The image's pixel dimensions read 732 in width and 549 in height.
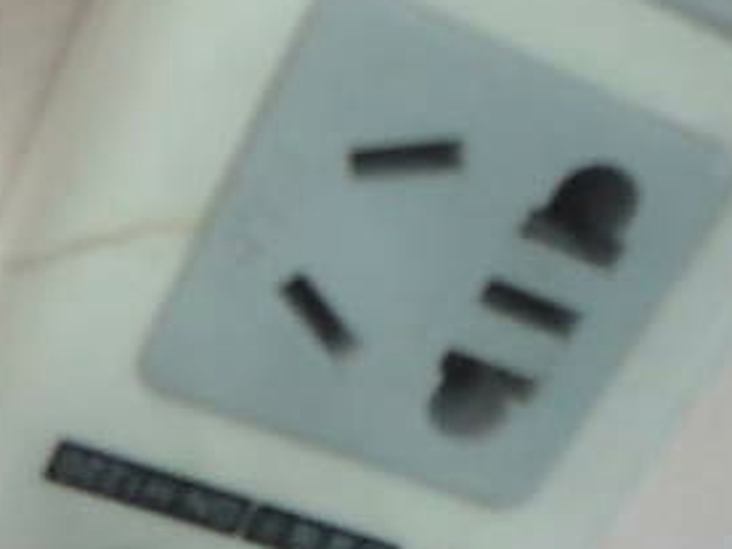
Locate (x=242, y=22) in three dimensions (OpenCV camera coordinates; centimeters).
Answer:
(-0.8, -1.6, 7.8)

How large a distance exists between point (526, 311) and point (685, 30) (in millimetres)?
24

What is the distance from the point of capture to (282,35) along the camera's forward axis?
7.8 centimetres

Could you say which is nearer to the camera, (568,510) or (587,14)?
(587,14)

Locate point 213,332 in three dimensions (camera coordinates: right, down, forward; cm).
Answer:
(-1.1, 0.4, 8.8)

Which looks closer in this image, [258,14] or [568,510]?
[258,14]

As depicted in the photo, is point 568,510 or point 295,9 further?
point 568,510

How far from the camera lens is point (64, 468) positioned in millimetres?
91

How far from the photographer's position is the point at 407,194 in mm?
85

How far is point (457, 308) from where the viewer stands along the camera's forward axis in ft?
0.30

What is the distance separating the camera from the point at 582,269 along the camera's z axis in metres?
0.09

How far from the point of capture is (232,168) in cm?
8.2

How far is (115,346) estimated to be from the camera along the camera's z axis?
0.09 meters

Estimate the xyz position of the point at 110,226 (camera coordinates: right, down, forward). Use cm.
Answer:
(-1.8, -0.3, 8.3)

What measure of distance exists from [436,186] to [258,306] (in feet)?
0.05

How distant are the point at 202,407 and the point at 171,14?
3.0 cm

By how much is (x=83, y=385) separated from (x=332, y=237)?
0.84 inches

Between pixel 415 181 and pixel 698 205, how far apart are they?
0.071 feet

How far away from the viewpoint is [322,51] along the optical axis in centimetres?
7.9

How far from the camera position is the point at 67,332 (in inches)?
3.40
